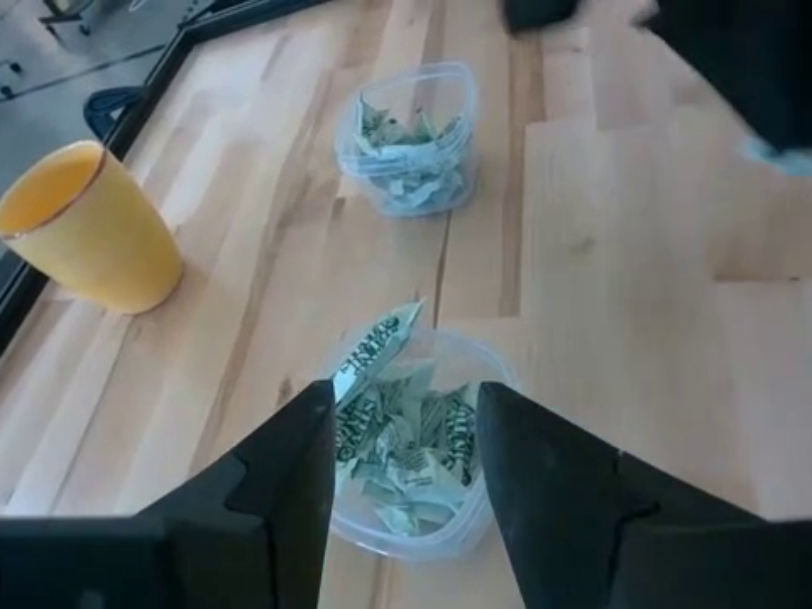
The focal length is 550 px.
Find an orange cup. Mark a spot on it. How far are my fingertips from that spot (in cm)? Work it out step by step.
Where the fingertips would meet: pixel (409, 405), depth ≈ 11.0 cm
Orange cup: pixel (76, 220), depth ≈ 32.4 cm
Forward = object depth - fingertip depth = 32.4 - 11.0 = 21.4 cm
Right of the fingertips ≈ -17.7 cm
Down from the fingertips ≈ -7.2 cm
Straight-line distance = sqrt(forward^2 + right^2 + down^2) = sqrt(21.4^2 + (-17.7)^2 + (-7.2)^2) = 28.7 cm
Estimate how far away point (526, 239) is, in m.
0.309
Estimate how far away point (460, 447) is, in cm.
21.4
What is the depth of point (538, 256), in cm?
29.9
